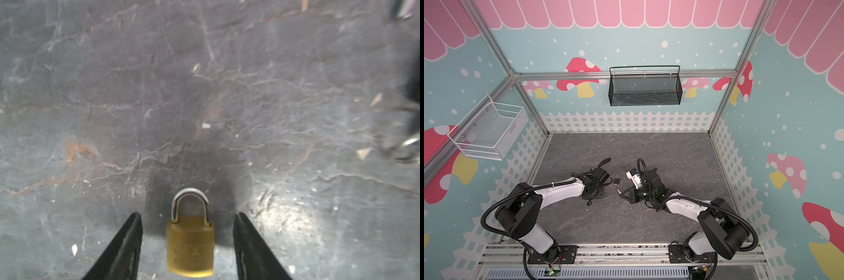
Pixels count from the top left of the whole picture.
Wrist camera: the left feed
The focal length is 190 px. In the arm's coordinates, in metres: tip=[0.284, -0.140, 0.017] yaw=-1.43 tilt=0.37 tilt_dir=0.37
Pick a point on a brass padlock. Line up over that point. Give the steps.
Brass padlock: pixel (190, 246)
Where the gripper would land: (184, 223)
Offset right in the image ≈ 0.003 m
Offset up in the image ≈ -0.010 m
Image right, in the arm's axes = (cos(yaw), sin(yaw)) = (cos(-1.43), sin(-1.43)) = (0.140, -0.990)
Image up, in the arm's axes = (-sin(yaw), cos(yaw)) = (0.990, 0.140)
Move = offset right × image right + offset up × image up = 0.003 × (0.140, -0.990) + (-0.010) × (0.990, 0.140) = (-0.009, -0.004) m
Target = tip + move = (0.284, -0.140) + (-0.009, -0.004) = (0.275, -0.144) m
Length of the move = √((-0.009)² + (-0.004)²) = 0.010 m
Already lined up (within 0.02 m)? 0.010 < 0.02, so yes
